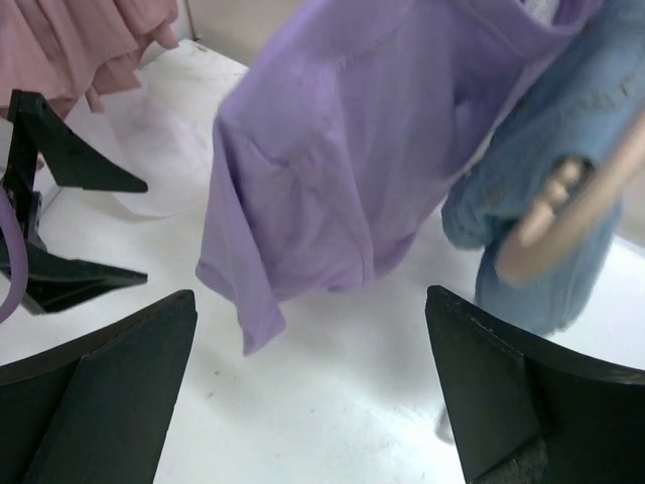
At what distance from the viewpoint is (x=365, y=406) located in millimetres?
490

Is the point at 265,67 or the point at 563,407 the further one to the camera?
the point at 265,67

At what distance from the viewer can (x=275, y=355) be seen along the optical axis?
51.8cm

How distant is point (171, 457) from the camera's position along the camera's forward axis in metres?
0.46

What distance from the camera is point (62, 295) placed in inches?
12.23

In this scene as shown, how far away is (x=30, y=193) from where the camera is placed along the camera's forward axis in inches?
11.75

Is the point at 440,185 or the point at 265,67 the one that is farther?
the point at 440,185

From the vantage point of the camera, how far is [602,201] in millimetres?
117

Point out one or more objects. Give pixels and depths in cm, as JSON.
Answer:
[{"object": "shirt", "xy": [342, 171], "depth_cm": 25.0}]

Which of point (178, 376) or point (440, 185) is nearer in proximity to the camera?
point (178, 376)

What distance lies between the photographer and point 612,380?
60 millimetres

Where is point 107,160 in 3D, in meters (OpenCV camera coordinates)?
(-0.191, -0.074, 0.347)

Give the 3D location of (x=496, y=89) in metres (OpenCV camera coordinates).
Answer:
(0.129, -0.117, 0.296)

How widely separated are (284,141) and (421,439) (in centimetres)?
40.5

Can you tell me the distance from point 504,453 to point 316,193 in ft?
0.65

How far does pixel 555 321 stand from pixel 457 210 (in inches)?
4.72

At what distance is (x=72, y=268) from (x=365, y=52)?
253mm

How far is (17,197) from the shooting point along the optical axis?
0.962 feet
